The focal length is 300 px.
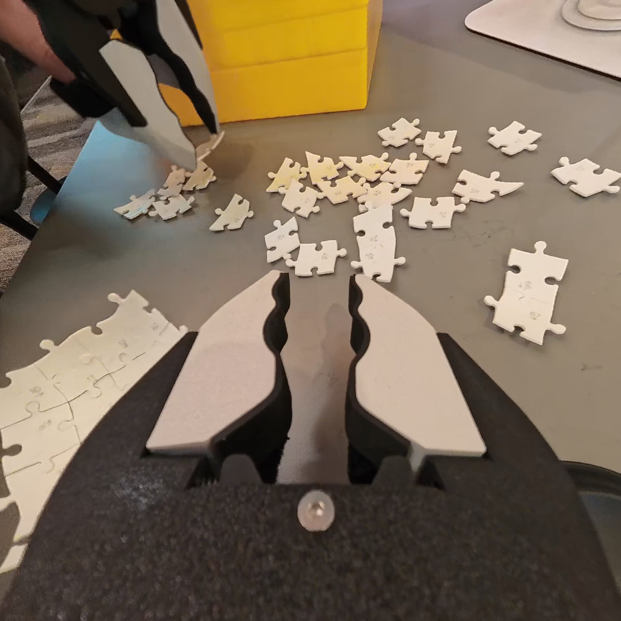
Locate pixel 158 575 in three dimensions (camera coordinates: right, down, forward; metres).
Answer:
(-0.021, 0.037, 0.044)

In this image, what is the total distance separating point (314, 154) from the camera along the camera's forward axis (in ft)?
0.847

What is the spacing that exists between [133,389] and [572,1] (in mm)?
479

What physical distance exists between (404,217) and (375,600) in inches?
8.16

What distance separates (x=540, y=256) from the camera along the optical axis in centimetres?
16.7

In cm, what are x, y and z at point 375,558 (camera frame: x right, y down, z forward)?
(1.0, 3.6, 4.5)

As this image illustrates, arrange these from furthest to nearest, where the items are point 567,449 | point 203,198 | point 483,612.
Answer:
point 203,198 > point 567,449 > point 483,612

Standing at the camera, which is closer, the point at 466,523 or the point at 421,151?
the point at 466,523

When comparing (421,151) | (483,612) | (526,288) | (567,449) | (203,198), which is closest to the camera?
(483,612)

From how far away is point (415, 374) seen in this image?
79 mm

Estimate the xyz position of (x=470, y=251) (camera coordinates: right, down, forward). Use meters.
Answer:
(0.101, -0.038, 0.186)

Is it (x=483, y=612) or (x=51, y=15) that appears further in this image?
(x=51, y=15)

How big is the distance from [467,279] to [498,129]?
0.479 ft

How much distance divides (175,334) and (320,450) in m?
0.108

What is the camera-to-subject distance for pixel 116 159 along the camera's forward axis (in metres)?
0.332

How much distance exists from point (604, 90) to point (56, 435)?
0.432 metres

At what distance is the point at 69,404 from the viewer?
0.162 meters

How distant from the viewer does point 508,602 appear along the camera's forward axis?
0.041 meters

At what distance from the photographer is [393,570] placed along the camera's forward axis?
0.044 meters

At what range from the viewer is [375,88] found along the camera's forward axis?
0.955 feet

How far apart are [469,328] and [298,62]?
256 mm

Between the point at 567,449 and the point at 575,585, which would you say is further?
the point at 567,449

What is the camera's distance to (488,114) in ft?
0.785
